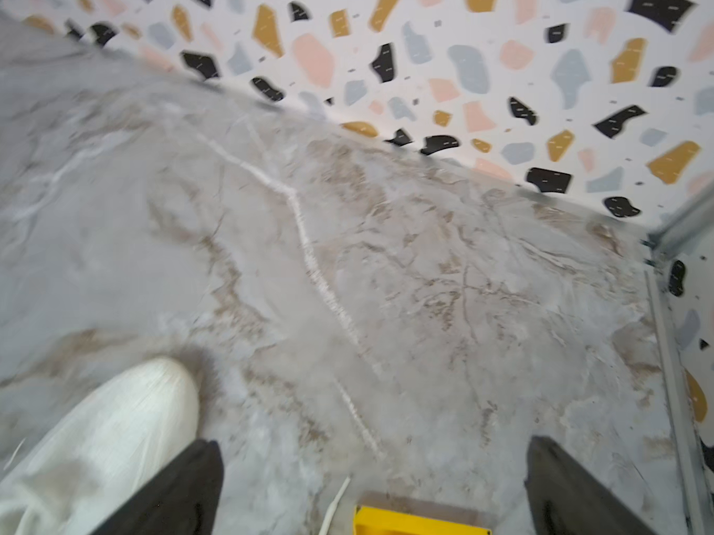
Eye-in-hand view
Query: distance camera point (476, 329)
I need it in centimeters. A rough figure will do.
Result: I'd say 33 cm.
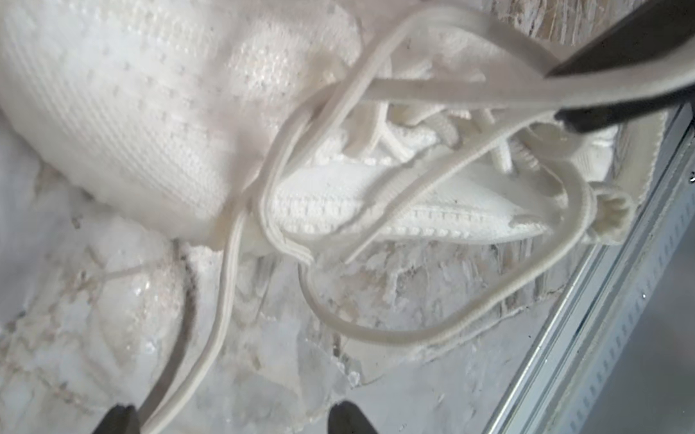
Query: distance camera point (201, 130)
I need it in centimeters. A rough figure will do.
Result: I'd say 10 cm.
